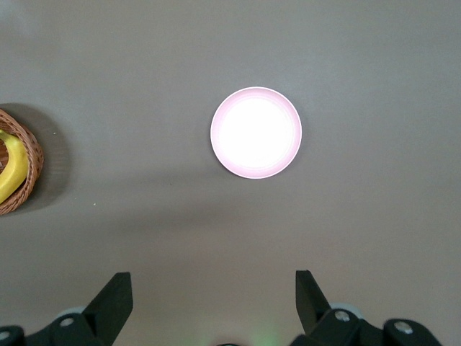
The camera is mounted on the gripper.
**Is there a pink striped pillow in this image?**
nope

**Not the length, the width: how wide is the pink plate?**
0.198 meters

